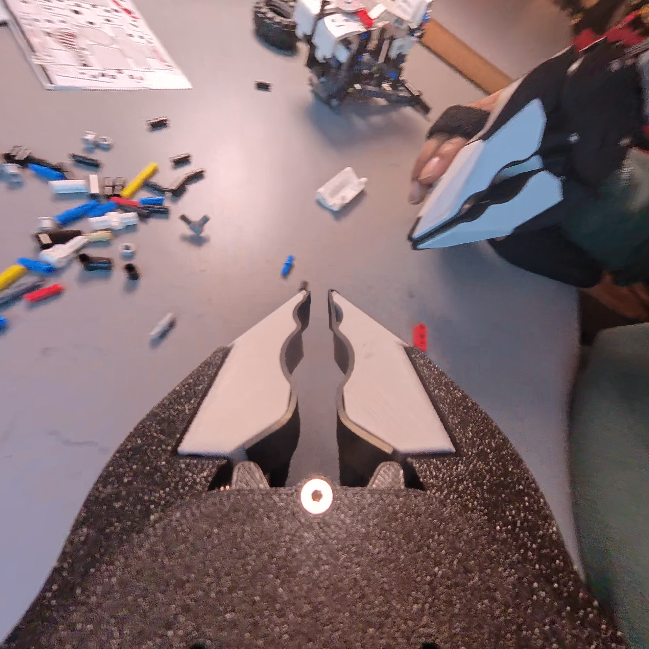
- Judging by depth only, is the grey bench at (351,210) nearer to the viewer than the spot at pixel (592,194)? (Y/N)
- N.
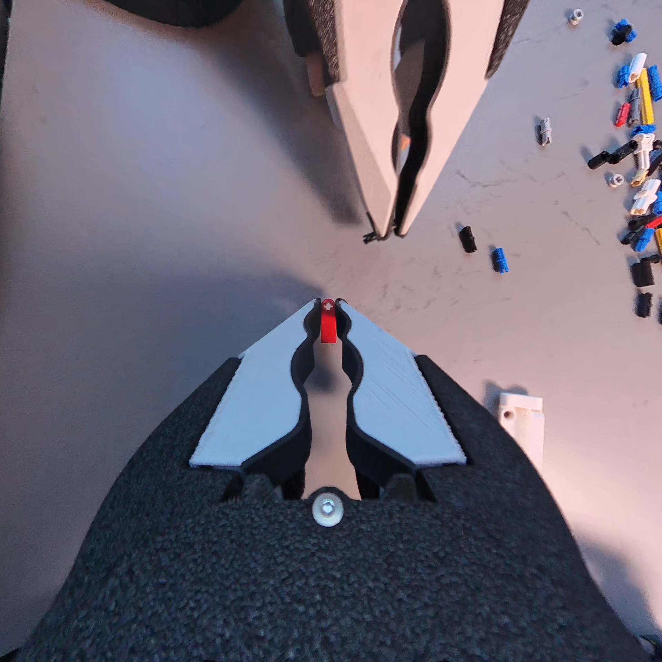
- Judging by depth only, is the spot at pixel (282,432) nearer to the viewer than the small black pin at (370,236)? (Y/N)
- Y.
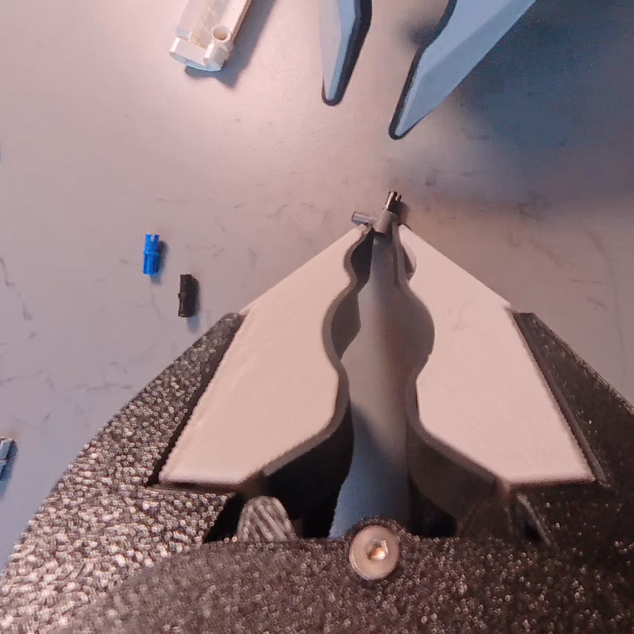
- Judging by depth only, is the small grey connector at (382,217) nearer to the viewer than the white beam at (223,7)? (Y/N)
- Y.
